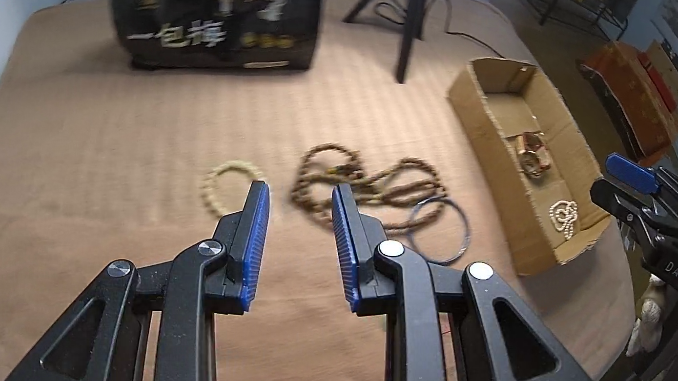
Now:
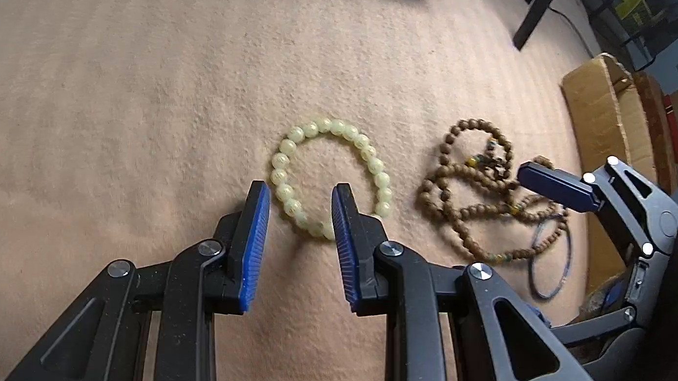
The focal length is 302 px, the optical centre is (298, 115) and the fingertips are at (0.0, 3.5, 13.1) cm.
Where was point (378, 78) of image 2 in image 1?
[263, 133]
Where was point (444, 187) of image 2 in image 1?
[303, 187]
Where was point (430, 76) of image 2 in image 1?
[301, 125]
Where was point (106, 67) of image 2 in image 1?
[119, 150]
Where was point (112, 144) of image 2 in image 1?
[125, 187]
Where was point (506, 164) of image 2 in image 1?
[361, 167]
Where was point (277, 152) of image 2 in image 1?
[206, 180]
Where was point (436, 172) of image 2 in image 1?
[298, 179]
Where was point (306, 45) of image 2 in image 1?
[220, 123]
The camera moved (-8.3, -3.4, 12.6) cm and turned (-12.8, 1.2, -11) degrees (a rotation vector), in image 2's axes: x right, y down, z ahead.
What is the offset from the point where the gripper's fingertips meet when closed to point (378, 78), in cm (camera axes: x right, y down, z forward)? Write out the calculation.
Match in image 1: (263, 133)
Lens distortion: small
Corrected for the turn = (263, 133) rotated by (12.8, -1.2, 11) degrees = (260, 58)
Parallax in x = 260 − 378 = -118 px
Pixels from centre = 260 − 298 = -38 px
Depth = (focal length × move right − pixels from centre × move ahead) / parallax = (302 × (-8.3) − (-38) × 12.6) / (-118) = (-2506.6 − (-478.8)) / (-118) = -2027.8 / (-118) = 17.2 cm
Right of the camera ≈ 4.7 cm
Down from the camera ≈ -2.2 cm
From the fingertips = (right, down, depth) − fingertips = (4.7, -2.2, 17.2) − (0.0, 3.5, 13.1) = (4.7, -5.7, 4.1) cm
Between the fingers? no
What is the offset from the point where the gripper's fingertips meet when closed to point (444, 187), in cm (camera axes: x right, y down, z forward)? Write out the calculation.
Match in image 1: (303, 187)
Lens distortion: too large to triangulate
Depth by eye ≈ 14.2 cm
Right of the camera ≈ 7.7 cm
Down from the camera ≈ 3.8 cm
From the fingertips = (right, down, depth) − fingertips = (7.7, 3.8, 14.2) − (0.0, 3.5, 13.1) = (7.7, 0.3, 1.1) cm
Between the fingers? no
